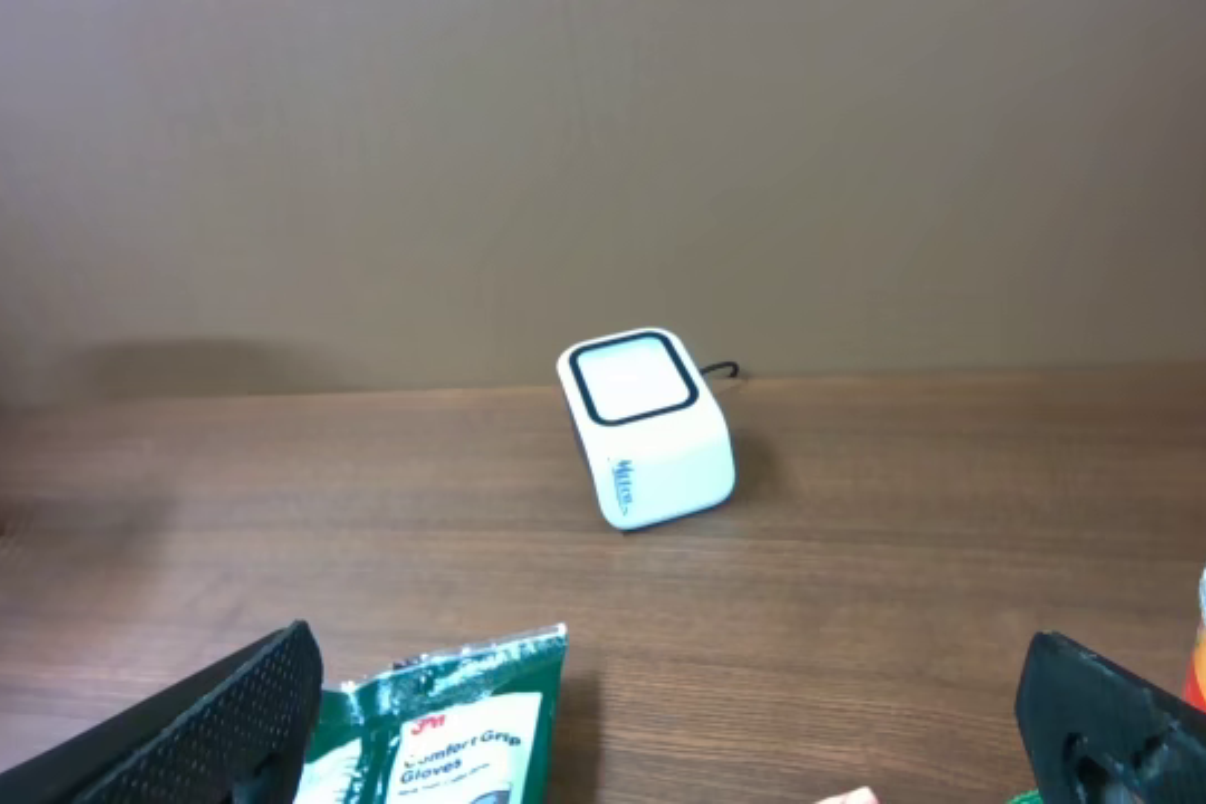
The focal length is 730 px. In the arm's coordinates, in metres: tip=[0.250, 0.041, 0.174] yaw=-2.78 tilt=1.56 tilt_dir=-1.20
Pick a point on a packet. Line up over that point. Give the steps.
Packet: pixel (432, 735)
Spot straight below the gripper: below the image
Error right in the image ≈ -0.120 m
Error up in the image ≈ 0.135 m
Image right, in the arm's axes = (cos(yaw), sin(yaw)) = (cos(-2.78), sin(-2.78)) = (-0.935, -0.354)
Image up, in the arm's axes = (-sin(yaw), cos(yaw)) = (0.354, -0.935)
Move = error right * image right + error up * image up = -0.120 * (-0.935, -0.354) + 0.135 * (0.354, -0.935) = (0.160, -0.084) m
New position = tip + move = (0.250, 0.041) + (0.160, -0.084) = (0.410, -0.043) m
Distance to move = sqrt(0.160^2 + (-0.084)^2) = 0.181 m
Lined up already (within 0.02 m)? 0.181 >= 0.02, so no
